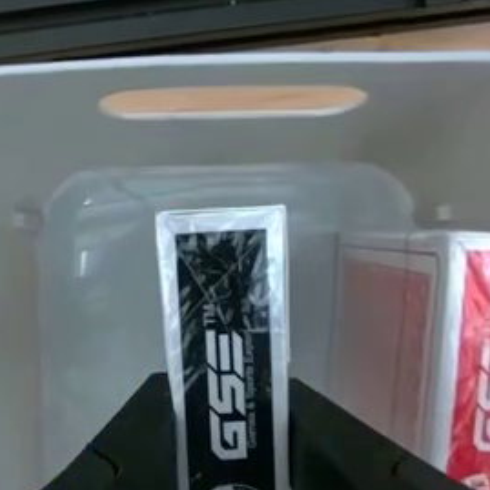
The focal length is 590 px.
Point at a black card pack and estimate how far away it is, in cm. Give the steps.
Position in the image: (219, 245)
Opposite edges: (177, 416), (284, 414)
Span in pixels = √((284 − 177)² + (416 − 414)²) = 107 px
True span ≈ 1.6 cm
Distance = focal length × true span / span in pixels = 590 × 1.6 / 107 = 8.8 cm
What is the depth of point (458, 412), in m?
0.101
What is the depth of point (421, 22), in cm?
17.6
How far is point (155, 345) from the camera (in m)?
0.194
